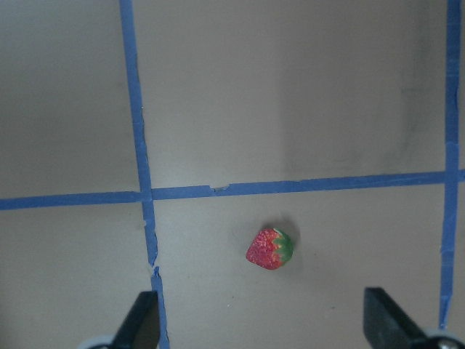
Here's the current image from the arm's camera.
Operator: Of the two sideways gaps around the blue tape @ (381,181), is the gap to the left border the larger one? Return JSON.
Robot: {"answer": "yes"}
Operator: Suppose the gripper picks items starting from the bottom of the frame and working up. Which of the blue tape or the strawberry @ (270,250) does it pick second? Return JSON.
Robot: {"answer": "the blue tape"}
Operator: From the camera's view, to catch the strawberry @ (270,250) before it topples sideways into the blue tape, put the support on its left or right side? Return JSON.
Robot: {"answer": "right"}
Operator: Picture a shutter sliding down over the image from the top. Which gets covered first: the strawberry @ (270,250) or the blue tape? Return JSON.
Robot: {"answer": "the blue tape"}
